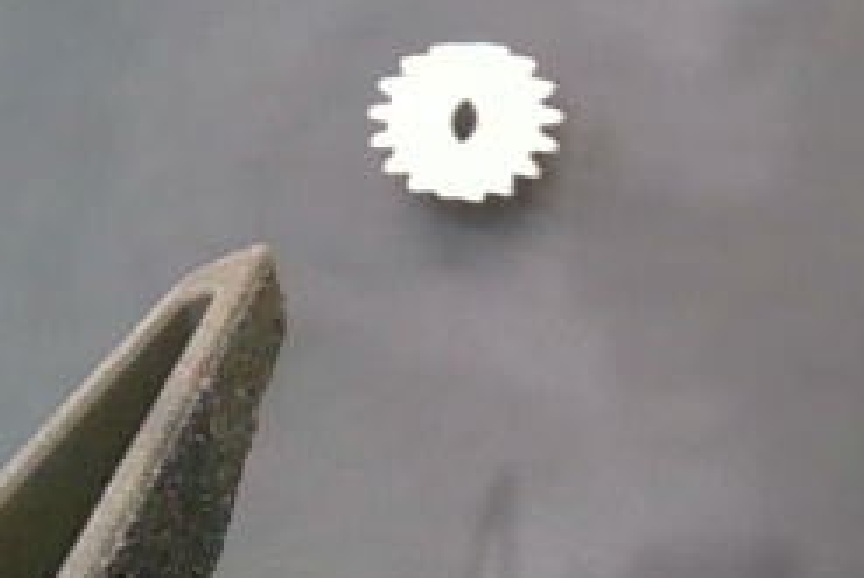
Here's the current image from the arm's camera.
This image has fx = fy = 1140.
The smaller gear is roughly 4.6 centimeters across.
